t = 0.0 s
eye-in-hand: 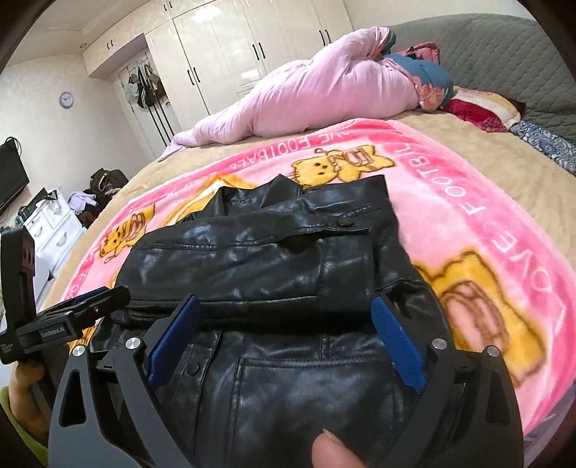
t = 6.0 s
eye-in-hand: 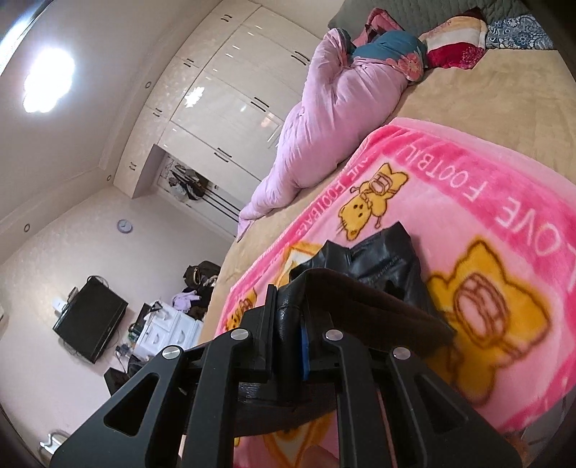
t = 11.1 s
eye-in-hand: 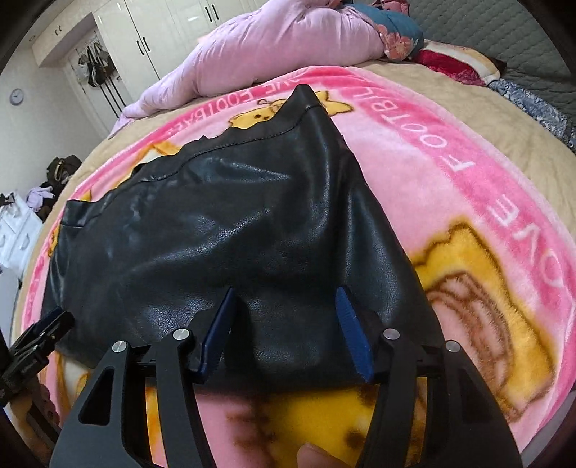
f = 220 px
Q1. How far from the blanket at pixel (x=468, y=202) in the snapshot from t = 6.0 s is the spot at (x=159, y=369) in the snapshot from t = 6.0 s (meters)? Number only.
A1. 0.39

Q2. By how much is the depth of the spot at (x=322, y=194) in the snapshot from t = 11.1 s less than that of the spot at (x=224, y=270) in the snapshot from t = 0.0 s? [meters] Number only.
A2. 0.11

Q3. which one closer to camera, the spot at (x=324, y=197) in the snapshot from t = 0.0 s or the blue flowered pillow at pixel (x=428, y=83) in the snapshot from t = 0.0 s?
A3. spot at (x=324, y=197) in the snapshot from t = 0.0 s

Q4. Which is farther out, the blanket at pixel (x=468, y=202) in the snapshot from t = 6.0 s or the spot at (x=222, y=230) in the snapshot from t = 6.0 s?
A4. spot at (x=222, y=230) in the snapshot from t = 6.0 s

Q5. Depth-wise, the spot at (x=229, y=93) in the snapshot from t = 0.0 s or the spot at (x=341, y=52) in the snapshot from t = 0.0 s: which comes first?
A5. spot at (x=341, y=52) in the snapshot from t = 0.0 s

